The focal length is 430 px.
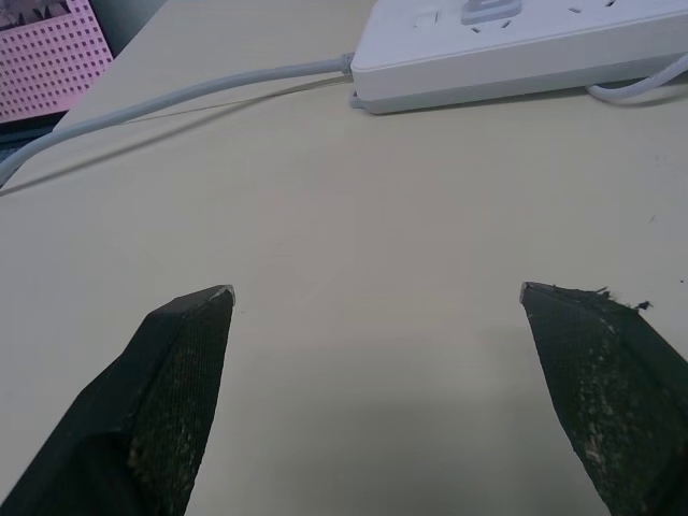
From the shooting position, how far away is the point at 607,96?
0.561 feet

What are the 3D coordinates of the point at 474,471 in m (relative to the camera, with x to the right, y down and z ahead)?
(0.026, 0.042, 0.083)

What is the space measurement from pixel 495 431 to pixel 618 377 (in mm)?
29

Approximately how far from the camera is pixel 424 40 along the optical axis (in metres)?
0.192

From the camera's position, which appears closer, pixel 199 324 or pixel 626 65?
pixel 199 324

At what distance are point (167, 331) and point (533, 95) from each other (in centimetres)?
18.5

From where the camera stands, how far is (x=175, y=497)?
0.221 feet

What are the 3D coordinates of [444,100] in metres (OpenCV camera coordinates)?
(0.046, -0.073, 0.194)

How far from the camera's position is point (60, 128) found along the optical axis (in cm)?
29.1

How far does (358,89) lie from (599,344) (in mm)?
170

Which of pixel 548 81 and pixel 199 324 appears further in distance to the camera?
pixel 548 81

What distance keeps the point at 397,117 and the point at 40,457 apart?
0.186 m

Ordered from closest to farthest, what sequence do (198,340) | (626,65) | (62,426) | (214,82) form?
(62,426) → (198,340) → (626,65) → (214,82)

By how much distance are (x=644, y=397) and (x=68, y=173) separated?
28.1 cm

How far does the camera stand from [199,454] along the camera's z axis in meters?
0.077

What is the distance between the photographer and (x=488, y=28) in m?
0.181

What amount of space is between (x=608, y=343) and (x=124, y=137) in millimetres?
271

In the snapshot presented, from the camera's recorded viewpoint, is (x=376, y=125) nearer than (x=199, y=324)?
No

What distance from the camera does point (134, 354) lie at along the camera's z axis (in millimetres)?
66

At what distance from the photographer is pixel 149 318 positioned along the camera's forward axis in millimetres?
73

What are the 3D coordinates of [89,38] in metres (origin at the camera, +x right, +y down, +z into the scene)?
(-0.466, -0.409, 0.771)

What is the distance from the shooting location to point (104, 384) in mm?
61

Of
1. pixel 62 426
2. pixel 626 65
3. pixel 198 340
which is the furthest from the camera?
pixel 626 65
